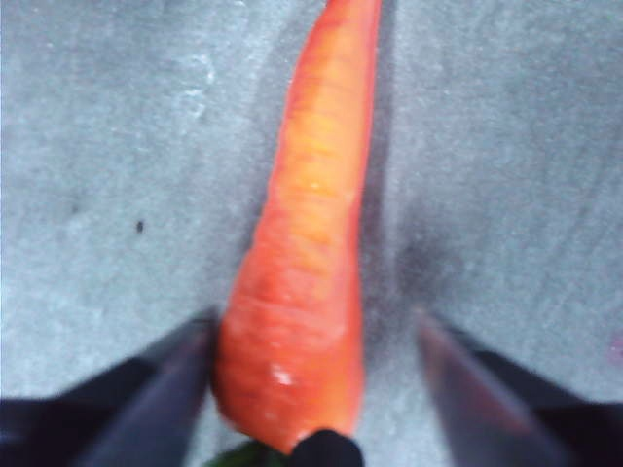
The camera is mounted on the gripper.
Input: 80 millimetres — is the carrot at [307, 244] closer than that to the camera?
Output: No.
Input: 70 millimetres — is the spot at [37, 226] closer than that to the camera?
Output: No.
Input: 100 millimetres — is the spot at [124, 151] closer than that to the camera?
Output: No.
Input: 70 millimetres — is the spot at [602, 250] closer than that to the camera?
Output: No.
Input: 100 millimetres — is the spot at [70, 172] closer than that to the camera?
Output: No.
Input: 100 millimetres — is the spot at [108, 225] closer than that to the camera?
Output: No.
